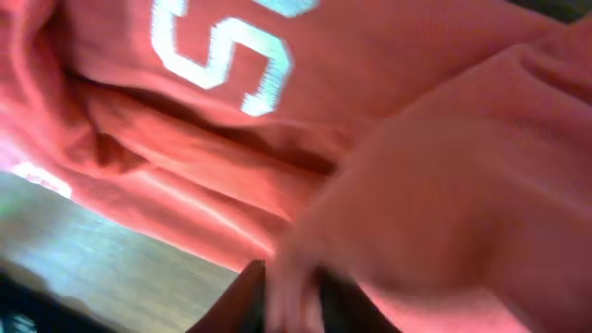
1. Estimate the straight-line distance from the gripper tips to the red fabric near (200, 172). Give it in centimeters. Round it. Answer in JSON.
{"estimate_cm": 7}
